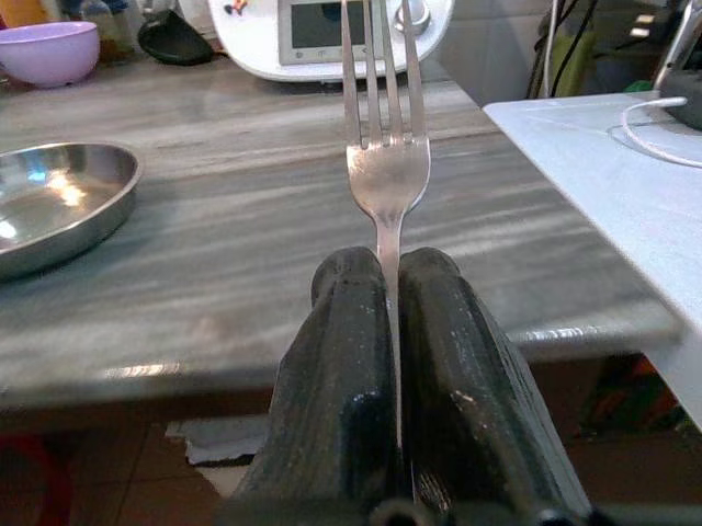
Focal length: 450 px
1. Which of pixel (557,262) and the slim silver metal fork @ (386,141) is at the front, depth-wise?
The slim silver metal fork @ (386,141)
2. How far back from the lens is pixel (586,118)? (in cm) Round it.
Around 42 centimetres
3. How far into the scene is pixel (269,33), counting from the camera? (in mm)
Around 493 millimetres
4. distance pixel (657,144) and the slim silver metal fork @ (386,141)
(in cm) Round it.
Around 34 centimetres
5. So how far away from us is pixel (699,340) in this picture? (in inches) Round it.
Around 7 inches
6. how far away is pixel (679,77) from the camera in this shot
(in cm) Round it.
Around 41 centimetres
